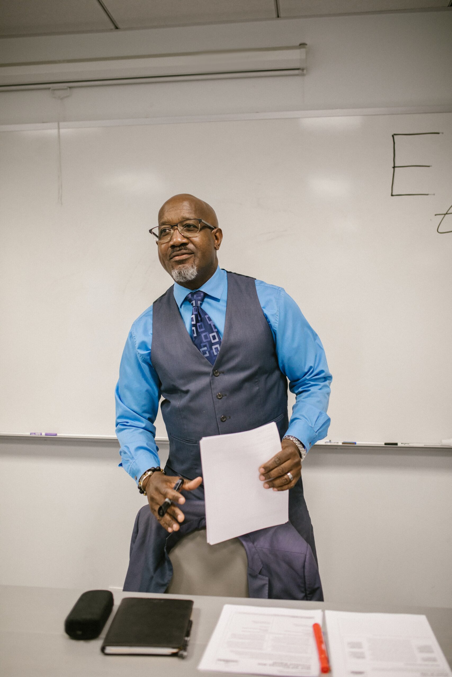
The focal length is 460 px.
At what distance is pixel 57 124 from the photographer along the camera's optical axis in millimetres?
2189

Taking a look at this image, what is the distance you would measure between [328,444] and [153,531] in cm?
100

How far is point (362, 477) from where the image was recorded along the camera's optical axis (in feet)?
6.75

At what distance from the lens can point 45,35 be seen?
2.23 meters

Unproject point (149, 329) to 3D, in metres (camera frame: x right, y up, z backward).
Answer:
(-0.26, 0.03, -1.57)

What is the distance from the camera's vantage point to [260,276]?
2.07m

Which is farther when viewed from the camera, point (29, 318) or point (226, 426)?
point (29, 318)

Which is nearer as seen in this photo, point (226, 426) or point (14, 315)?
point (226, 426)

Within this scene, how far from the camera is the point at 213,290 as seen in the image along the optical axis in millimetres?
1548

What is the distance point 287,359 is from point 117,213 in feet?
3.83

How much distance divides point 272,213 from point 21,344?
4.42 feet

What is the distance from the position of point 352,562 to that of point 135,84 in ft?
7.95

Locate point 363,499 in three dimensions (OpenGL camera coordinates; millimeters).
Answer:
(616, -720, -2057)

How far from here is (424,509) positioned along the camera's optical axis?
203 centimetres

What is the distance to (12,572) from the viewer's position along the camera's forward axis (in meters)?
2.28

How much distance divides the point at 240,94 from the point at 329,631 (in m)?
2.08

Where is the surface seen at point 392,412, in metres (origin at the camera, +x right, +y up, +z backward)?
(0.73, -0.33, -2.02)

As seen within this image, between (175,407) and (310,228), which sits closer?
(175,407)

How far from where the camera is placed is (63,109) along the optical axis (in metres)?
2.21

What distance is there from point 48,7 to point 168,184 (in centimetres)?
93

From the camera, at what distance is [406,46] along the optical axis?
202 cm
